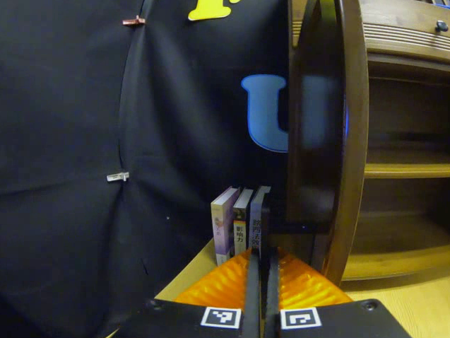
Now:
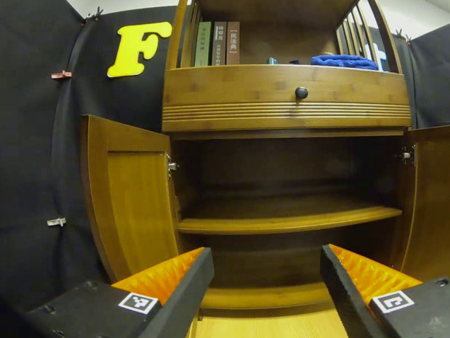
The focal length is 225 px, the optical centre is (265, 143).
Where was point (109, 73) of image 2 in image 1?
[190, 16]
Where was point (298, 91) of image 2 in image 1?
[438, 24]
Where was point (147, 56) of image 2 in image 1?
[233, 0]
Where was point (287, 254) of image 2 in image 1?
[381, 218]
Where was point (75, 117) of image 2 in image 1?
[151, 62]
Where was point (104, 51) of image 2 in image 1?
out of view
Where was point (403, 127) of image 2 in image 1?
out of view
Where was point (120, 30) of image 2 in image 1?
out of view
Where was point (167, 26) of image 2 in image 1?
out of view
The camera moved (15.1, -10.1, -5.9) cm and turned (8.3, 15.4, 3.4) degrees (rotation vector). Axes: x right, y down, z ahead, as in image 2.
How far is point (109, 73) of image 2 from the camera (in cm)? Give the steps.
In image 1: (190, 16)
Lens distortion: too large to triangulate
Depth ≈ 78.1 cm
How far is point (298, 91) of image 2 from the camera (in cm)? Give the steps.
In image 1: (438, 24)
Lens distortion: too large to triangulate
Depth ≈ 42.4 cm
